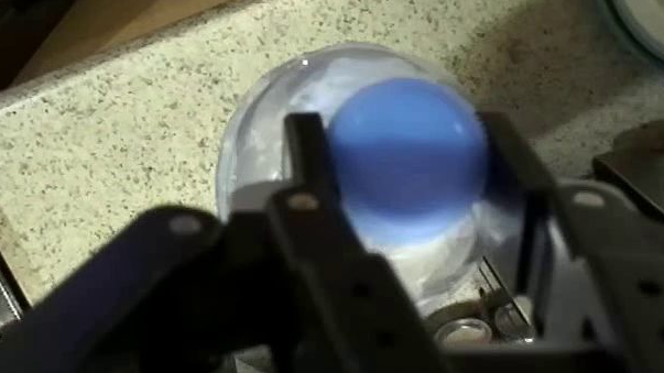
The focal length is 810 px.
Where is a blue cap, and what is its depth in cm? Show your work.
Pixel: (407, 136)
Edges: (395, 78), (428, 238)
Size in pixels = sqrt((428 - 395)**2 + (238 - 78)**2) = 163 px
Actual size ~ 3.3 cm
Distance = focal length * actual size / size in pixels = 810 * 3.3 / 163 = 16.4 cm
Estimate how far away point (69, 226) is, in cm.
65.2
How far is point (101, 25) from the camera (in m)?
0.938
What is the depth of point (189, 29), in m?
0.612
